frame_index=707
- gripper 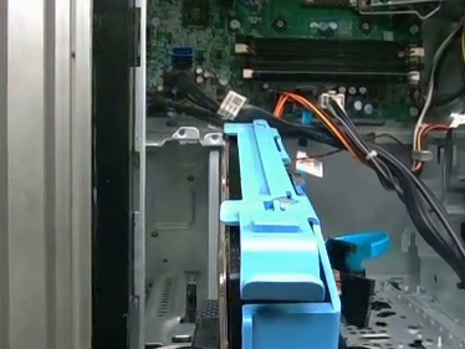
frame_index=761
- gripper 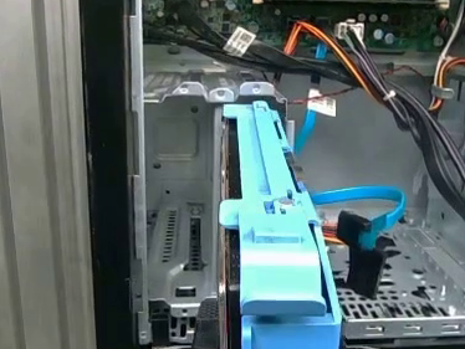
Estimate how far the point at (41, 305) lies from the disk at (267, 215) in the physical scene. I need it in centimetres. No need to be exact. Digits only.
39
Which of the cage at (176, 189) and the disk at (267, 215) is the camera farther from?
cage
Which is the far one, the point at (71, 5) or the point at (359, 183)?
point at (359, 183)
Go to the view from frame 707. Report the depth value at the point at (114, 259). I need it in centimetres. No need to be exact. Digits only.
26
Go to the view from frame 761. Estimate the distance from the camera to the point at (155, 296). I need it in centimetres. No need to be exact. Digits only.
28
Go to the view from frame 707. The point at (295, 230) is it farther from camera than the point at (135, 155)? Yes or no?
No
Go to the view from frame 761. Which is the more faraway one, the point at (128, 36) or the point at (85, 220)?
point at (85, 220)
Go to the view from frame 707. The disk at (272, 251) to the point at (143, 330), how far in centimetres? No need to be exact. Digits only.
19
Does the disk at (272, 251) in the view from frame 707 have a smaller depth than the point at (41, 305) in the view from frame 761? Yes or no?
Yes
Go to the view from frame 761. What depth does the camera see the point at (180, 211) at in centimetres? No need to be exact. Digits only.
41
